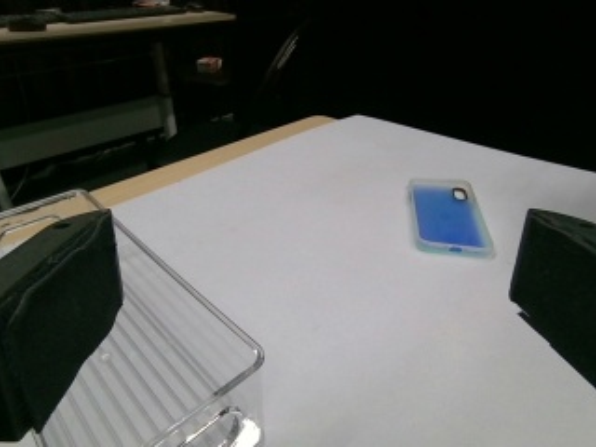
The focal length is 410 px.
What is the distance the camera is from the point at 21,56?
101.8cm

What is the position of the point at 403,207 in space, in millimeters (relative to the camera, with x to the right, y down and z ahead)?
(122, -18, 473)

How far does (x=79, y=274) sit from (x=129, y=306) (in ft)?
0.923

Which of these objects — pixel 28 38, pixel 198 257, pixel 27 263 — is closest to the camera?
pixel 27 263

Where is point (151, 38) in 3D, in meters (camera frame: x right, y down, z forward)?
(-0.465, -0.590, 1.271)

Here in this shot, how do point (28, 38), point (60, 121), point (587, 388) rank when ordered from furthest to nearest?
1. point (60, 121)
2. point (28, 38)
3. point (587, 388)

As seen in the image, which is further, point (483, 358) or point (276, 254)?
point (276, 254)

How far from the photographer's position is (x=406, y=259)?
389 mm

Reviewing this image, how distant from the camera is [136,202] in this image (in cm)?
48.4

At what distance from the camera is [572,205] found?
0.476 metres

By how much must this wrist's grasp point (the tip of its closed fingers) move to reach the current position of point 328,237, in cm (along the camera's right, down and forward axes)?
(2.4, 1.2, 30.9)

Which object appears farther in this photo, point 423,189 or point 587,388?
point 423,189

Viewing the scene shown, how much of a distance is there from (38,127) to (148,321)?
1575 millimetres

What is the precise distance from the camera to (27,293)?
6.2 cm

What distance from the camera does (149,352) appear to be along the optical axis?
0.292 meters

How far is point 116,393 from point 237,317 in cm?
10.1

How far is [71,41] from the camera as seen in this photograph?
1094 mm

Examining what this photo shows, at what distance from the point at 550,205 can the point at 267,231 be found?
33.3 cm

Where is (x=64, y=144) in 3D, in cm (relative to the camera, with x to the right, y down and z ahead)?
(-96.0, -32.5, 163.2)

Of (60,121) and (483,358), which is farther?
(60,121)

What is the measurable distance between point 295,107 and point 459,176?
3.899 ft

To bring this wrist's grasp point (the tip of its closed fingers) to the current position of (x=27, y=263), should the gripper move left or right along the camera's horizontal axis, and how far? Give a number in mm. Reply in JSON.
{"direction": "left", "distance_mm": 53}

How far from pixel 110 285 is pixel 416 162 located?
54.8 centimetres

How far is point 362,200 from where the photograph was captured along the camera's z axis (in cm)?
48.7

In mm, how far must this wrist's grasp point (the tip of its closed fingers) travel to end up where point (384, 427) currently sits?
190

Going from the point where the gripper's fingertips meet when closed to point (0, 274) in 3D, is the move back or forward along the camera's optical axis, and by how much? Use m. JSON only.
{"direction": "back", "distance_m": 0.048}

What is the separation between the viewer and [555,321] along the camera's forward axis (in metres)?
0.080
